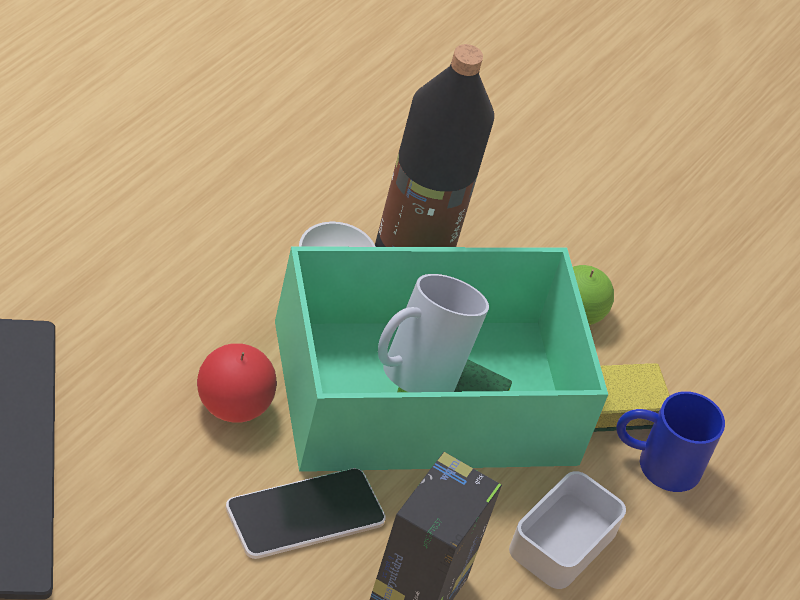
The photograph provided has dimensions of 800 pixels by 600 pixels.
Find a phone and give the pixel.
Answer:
(304, 513)

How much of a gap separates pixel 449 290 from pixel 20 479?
18.73 inches

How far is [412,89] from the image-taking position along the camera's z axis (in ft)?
8.678

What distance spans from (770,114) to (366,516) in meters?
0.854

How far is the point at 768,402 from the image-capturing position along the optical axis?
7.928 ft

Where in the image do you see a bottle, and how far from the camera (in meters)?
(439, 157), 2.281 meters

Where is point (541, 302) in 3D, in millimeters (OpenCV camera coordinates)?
(155, 3, 2401)

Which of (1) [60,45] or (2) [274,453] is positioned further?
(1) [60,45]

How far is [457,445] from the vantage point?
7.365 feet

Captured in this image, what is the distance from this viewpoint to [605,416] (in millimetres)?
2323

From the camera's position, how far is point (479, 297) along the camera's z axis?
2.252 metres

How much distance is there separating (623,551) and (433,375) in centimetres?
26.5

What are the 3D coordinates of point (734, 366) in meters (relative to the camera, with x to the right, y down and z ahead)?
(0.372, 0.074, 2.443)

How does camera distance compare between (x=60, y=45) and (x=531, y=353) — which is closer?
(x=531, y=353)

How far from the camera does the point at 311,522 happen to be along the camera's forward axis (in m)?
2.186

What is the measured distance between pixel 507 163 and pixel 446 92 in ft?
1.169

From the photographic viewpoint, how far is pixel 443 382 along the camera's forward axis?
2238 millimetres

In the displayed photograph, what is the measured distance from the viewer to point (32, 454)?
2.173 m

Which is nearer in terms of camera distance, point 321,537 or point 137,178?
point 321,537
